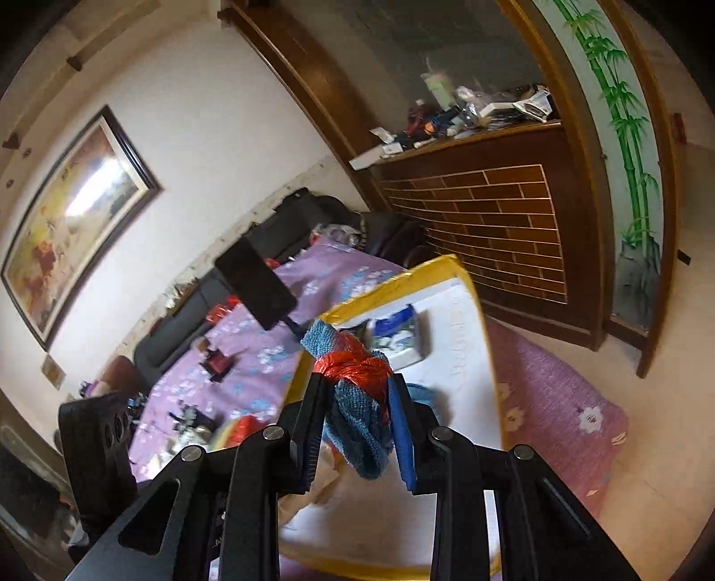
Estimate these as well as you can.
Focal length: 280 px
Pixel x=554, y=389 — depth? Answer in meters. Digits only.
0.175

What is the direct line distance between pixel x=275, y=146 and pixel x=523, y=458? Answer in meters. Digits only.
2.064

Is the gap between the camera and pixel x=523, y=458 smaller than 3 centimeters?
No.

